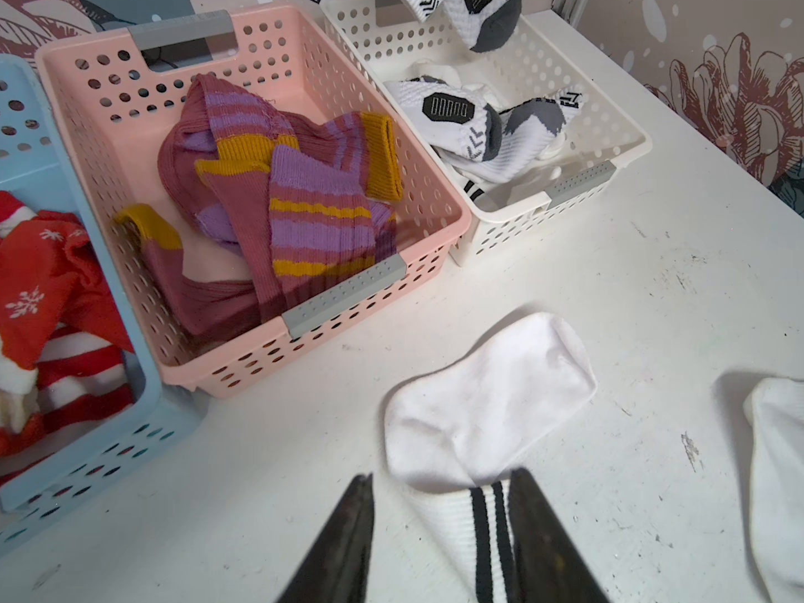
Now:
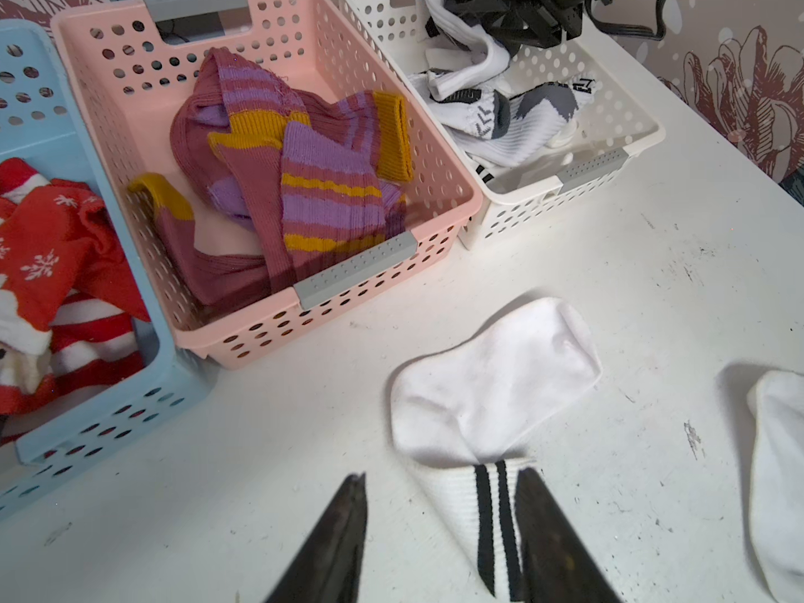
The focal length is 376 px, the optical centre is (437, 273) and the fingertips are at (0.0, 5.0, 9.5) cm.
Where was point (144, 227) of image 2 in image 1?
[131, 258]
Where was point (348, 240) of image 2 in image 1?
[338, 262]
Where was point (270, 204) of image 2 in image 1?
[258, 230]
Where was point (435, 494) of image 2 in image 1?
[431, 520]
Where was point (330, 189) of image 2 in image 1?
[319, 212]
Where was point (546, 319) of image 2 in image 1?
[540, 334]
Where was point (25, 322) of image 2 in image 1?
[10, 362]
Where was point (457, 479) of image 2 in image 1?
[452, 503]
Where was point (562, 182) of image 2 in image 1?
[550, 197]
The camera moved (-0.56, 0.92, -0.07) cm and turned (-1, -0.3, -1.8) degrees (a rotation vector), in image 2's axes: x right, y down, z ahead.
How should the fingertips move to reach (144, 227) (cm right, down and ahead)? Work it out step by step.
Match in image 1: (131, 258)
Lens distortion: small, but non-square pixels can throw off triangulation
Depth by eye: about 23.9 cm
Right of the camera = (x - centre x) * depth / focal length = (144 - 437) * 23.9 / 376 = -18.6 cm
Down from the camera = (y - centre y) * depth / focal length = (227 - 273) * 23.9 / 376 = -2.9 cm
Offset = (right, down, depth) - fingertips = (-18.6, -2.9, 23.9) - (0.0, 5.0, 9.5) = (-18.6, -7.9, 14.4) cm
Between the fingers? no
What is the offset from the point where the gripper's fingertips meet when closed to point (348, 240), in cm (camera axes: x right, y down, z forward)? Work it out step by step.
Match in image 1: (338, 262)
Lens distortion: small
Corrected for the turn = (338, 262) rotated by (1, 0.3, 1.8) degrees = (341, 252)
Disparity in y = 252 - 240 = 12 px
Pixels from centre = 252 - 273 = -21 px
Depth = (focal length * move down - pixels from centre * move ahead) / disparity = (376 * 0.92 - (-21) * (-0.07)) / 12 = (345.92 - 1.47) / 12 = 344.45 / 12 = 28.7 cm
Right of the camera = (x - centre x) * depth / focal length = (348 - 437) * 28.7 / 376 = -6.8 cm
Down from the camera = (y - centre y) * depth / focal length = (240 - 273) * 28.7 / 376 = -2.5 cm
Offset = (right, down, depth) - fingertips = (-6.8, -2.5, 28.7) - (0.0, 5.0, 9.5) = (-6.8, -7.5, 19.2) cm
Between the fingers? no
